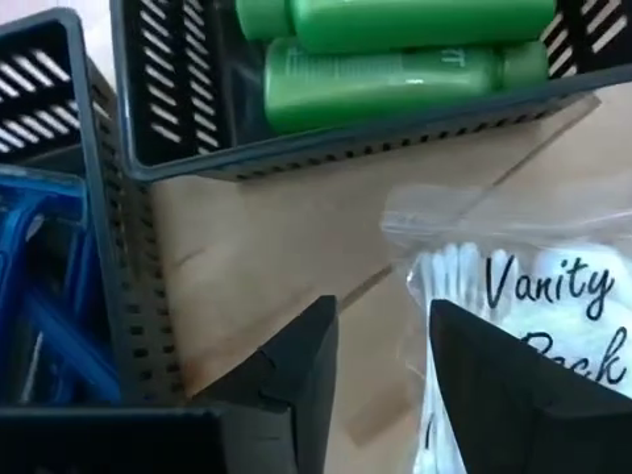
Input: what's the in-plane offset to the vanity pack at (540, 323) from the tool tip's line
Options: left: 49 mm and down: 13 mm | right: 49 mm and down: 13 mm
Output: right: 49 mm and down: 13 mm
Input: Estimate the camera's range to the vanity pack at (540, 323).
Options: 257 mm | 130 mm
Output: 130 mm
